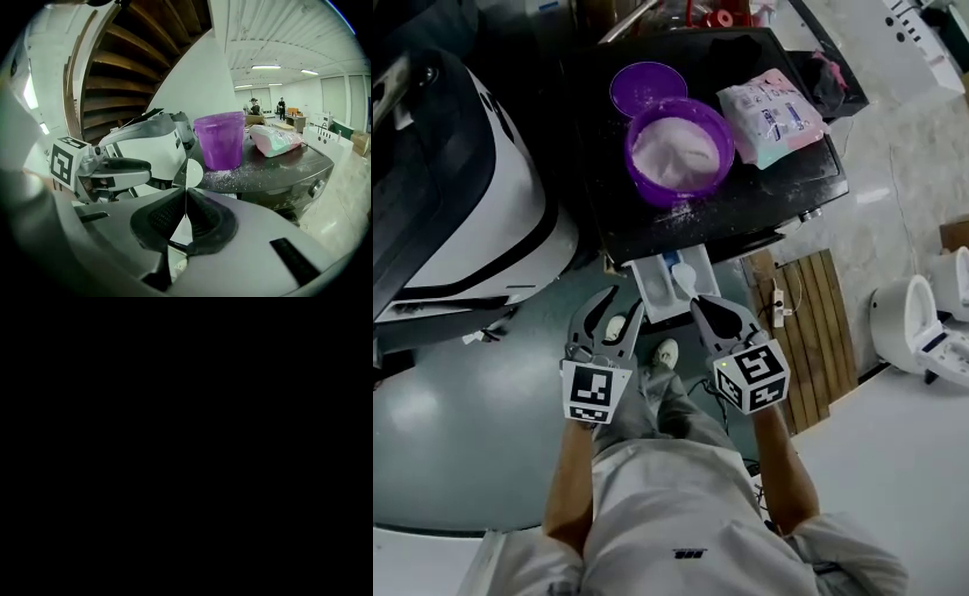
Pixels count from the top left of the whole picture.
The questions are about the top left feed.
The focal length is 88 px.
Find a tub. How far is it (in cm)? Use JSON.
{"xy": [220, 141], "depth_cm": 23.1}
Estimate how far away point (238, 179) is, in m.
0.211
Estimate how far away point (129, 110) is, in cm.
148.3
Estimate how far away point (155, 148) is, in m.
0.459
